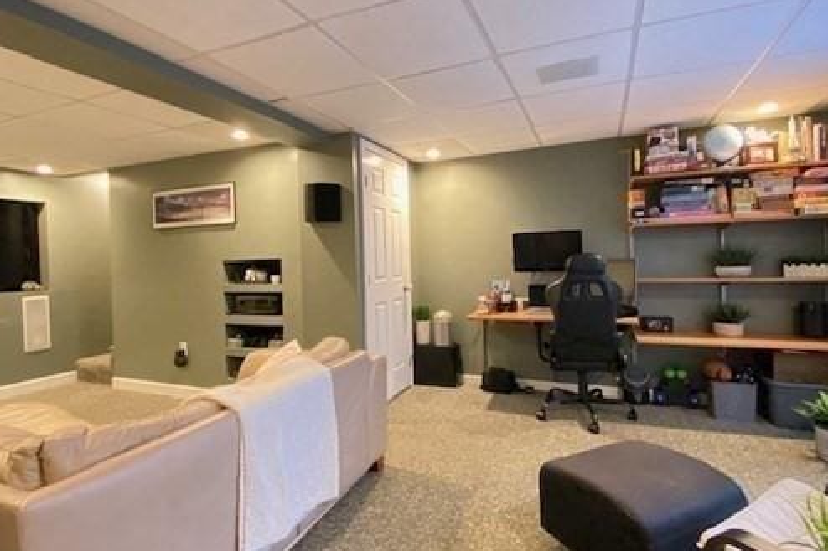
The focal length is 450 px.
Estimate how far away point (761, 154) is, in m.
3.512
